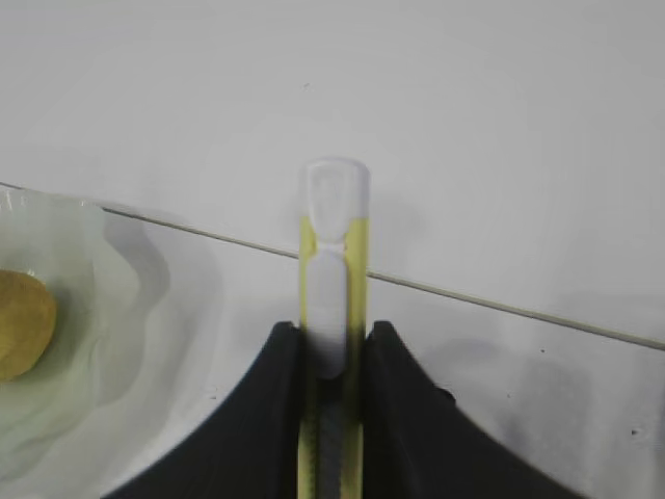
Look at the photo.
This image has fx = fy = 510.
The range from the camera to point (491,113) is 0.413 m.
Measured point to point, point (594,50) and point (96,326) are 0.447 m apart.
Point (211,453) appears at a camera distance of 0.068 m.
Point (216,423) appears at a camera distance of 0.076 m.
The camera sees point (403,451) at a depth of 0.070 m.
The depth of point (594,50) minus the depth of point (96,326) comes out to 0.083 m.
Measured in 3D, the distance from point (403,451) to point (211,453) is 0.026 m.
Point (135,253) lies at roughly 0.392 m from the camera.
